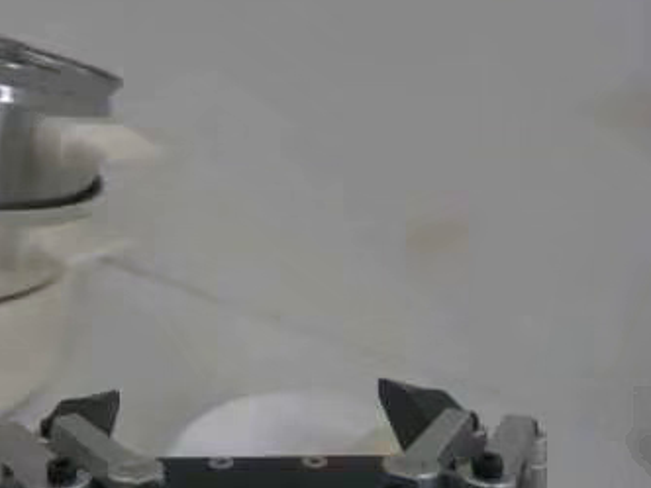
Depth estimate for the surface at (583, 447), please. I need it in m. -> 0.692 m
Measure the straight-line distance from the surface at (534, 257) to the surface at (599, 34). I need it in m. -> 0.211 m
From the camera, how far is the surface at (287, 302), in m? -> 0.681 m
